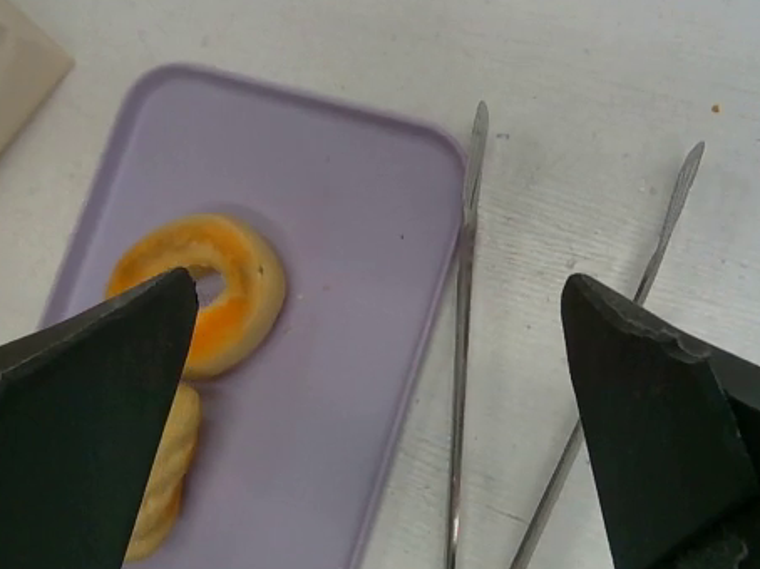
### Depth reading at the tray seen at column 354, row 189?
36.4 cm

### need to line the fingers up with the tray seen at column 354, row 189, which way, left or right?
left

